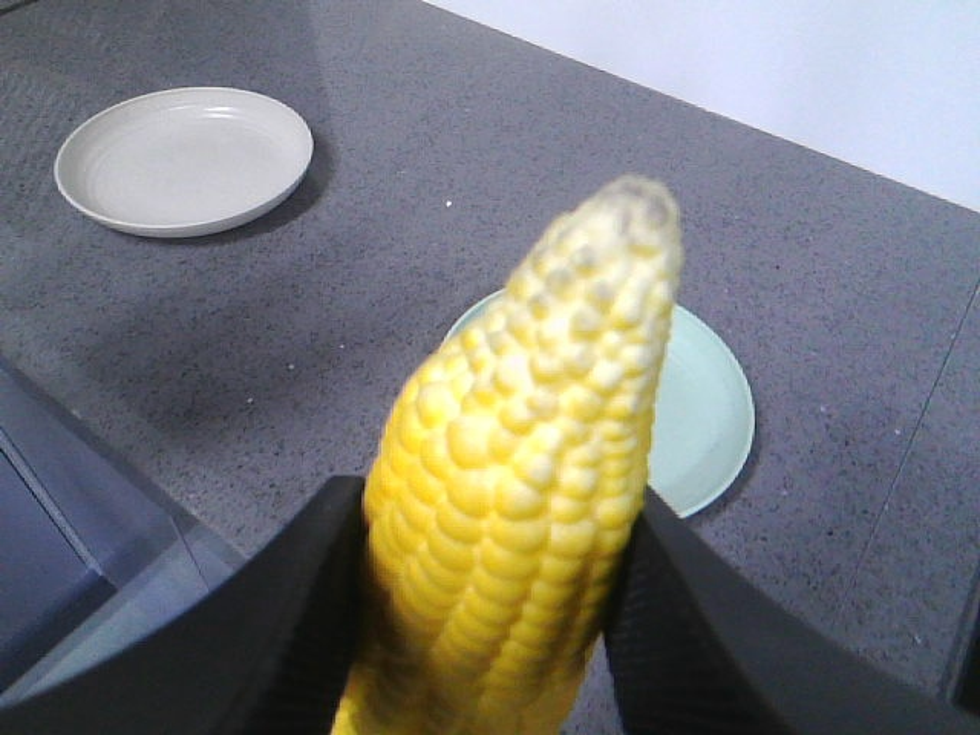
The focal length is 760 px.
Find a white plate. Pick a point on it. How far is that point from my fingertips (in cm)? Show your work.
Where the fingertips would meet: at (488, 528), depth ≈ 12.0 cm
White plate: at (186, 158), depth ≈ 64.6 cm
Forward = object depth − fingertip depth = 64.6 − 12.0 = 52.6 cm
Right of the fingertips ≈ -25.5 cm
Down from the fingertips ≈ -18.3 cm
Total distance = √(forward² + right² + down²) = √(52.6² + (-25.5)² + (-18.3)²) = 61.3 cm
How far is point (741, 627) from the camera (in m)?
0.078
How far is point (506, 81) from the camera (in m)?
0.766
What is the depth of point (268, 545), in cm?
9.6
